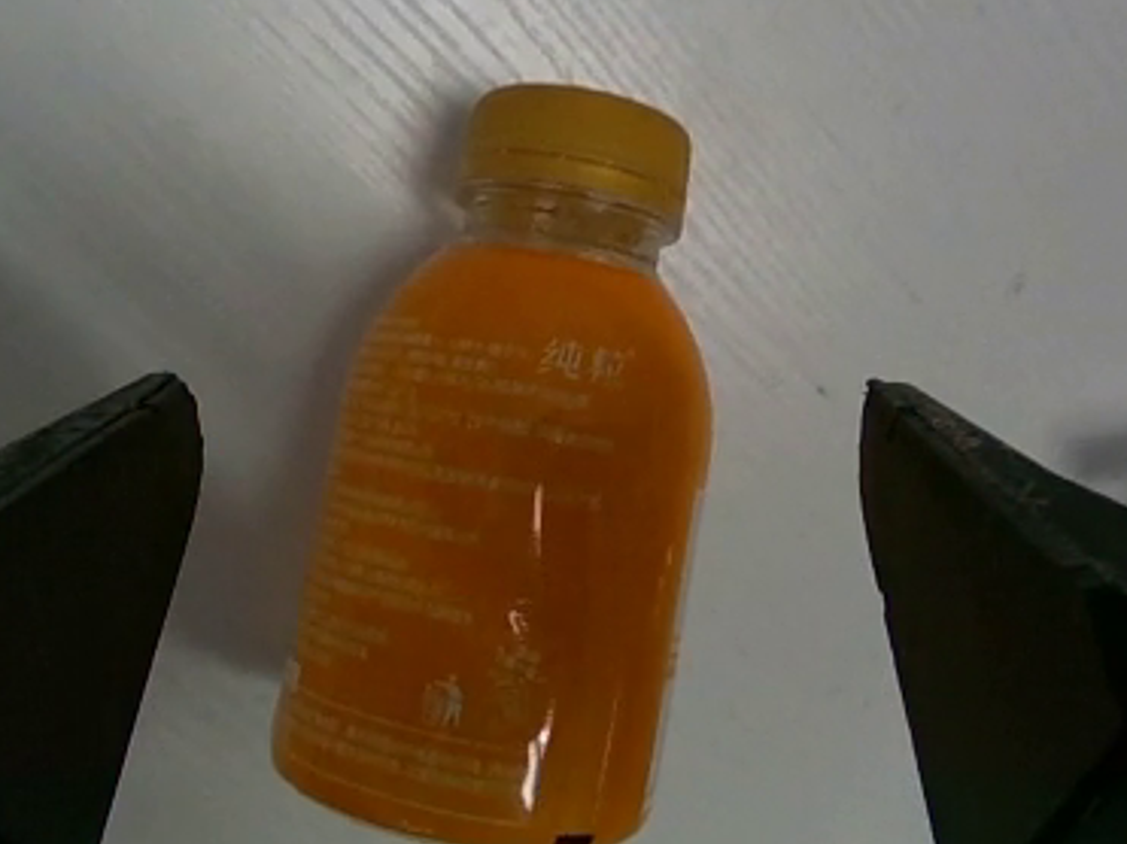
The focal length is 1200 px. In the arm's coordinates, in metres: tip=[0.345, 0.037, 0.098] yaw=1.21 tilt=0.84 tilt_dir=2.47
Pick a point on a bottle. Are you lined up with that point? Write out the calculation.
Bottle: at (478, 678)
Going straight down, the gripper lands at: (465, 365)
Error right in the image ≈ -0.001 m
Error up in the image ≈ -0.042 m
Image right, in the arm's axes = (cos(yaw), sin(yaw)) = (cos(1.21), sin(1.21)) = (0.353, 0.936)
Image up, in the arm's axes = (-sin(yaw), cos(yaw)) = (-0.936, 0.353)
Move = error right × image right + error up × image up = -0.001 × (0.353, 0.936) + (-0.042) × (-0.936, 0.353) = (0.039, -0.016) m
Goal = tip + move = (0.345, 0.037) + (0.039, -0.016) = (0.384, 0.021) m
Length of the move = √(0.039² + (-0.016)²) = 0.042 m
Lined up (within 0.02 m)? 0.042 ≥ 0.02, so no
